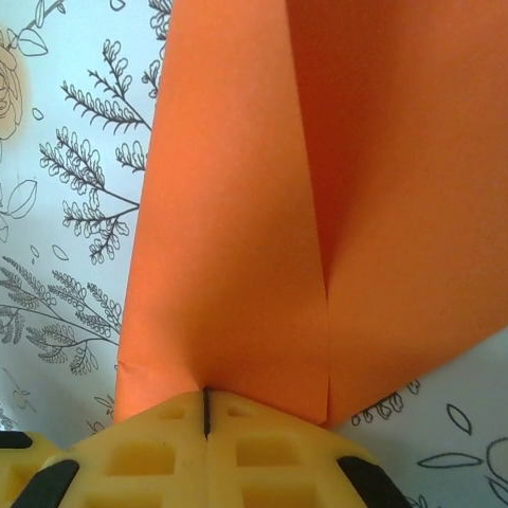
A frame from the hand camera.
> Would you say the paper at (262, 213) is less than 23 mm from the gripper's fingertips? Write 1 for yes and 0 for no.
0
